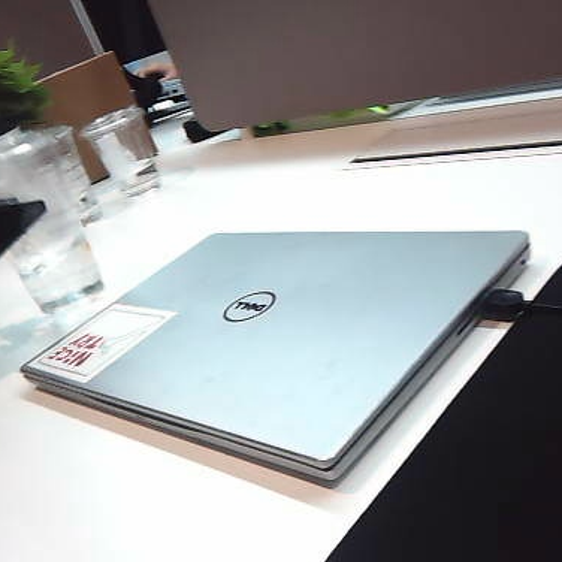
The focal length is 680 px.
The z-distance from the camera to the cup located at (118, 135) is 93.5 cm.
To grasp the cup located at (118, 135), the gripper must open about 7.4 cm.
